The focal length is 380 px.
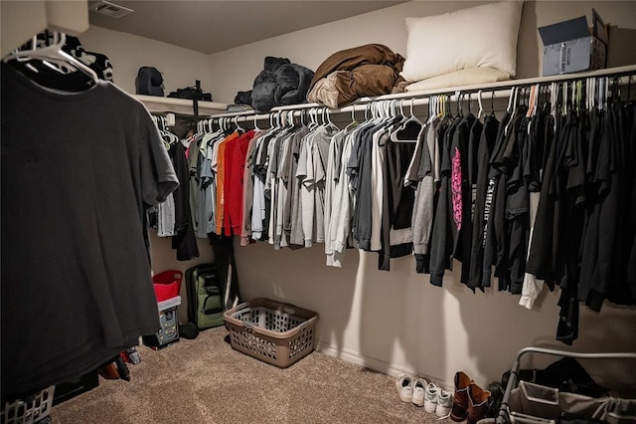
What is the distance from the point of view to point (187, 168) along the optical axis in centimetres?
272

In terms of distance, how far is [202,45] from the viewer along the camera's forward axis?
10.6ft

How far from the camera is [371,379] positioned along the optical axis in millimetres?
2541

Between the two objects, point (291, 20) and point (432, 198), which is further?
point (291, 20)

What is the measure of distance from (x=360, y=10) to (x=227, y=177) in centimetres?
140

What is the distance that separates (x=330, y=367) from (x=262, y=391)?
52cm

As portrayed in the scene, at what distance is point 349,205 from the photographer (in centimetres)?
206

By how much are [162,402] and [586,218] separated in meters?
2.40

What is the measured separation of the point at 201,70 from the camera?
11.4 feet

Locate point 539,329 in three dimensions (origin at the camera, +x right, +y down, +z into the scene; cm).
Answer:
(120, 64, 208)

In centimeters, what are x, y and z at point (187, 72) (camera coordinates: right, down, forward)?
(-115, -122, 337)

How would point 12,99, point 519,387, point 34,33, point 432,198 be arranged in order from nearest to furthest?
1. point 34,33
2. point 12,99
3. point 519,387
4. point 432,198

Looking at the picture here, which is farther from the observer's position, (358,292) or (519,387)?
(358,292)

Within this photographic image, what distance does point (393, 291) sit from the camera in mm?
2564

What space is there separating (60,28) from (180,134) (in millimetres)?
2598

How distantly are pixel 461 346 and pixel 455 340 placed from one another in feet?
0.15

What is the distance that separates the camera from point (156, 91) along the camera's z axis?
2.88 meters

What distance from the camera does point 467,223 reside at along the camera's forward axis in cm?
175

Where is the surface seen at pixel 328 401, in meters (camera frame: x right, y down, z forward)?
(0.06, 1.14, 2.30)

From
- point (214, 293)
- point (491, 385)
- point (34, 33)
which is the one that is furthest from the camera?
point (214, 293)

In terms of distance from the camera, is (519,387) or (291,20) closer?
(519,387)

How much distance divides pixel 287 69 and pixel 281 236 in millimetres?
1129

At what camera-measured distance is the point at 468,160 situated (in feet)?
5.70
